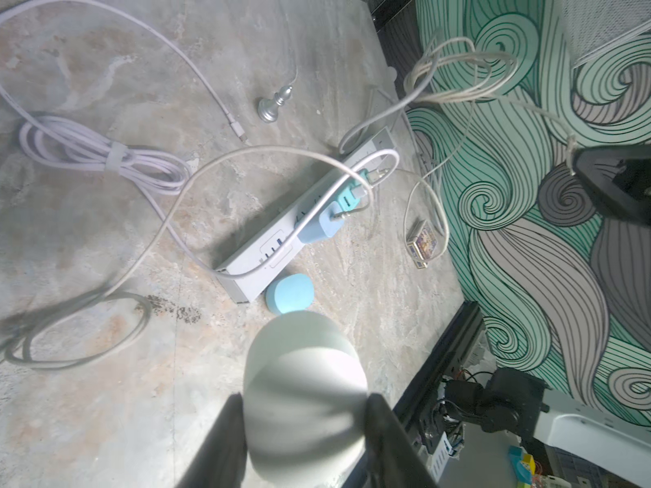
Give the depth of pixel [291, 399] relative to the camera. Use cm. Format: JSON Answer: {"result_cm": 8.0}
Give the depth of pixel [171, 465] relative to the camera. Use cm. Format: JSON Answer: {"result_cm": 21.7}
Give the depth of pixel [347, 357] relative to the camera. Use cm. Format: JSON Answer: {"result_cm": 8.4}
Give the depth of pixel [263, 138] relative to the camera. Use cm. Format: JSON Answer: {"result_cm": 35.7}
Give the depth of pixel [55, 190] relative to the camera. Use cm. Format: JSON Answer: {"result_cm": 19.8}
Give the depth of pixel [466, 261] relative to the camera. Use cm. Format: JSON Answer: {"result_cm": 75.0}
